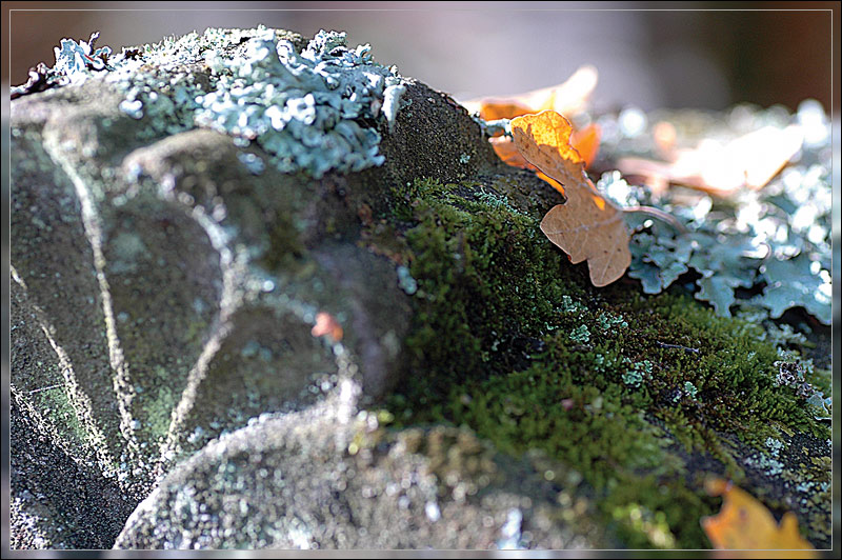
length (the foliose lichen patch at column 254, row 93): 8.9 centimeters
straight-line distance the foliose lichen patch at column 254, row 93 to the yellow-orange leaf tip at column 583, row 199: 9.2 centimeters
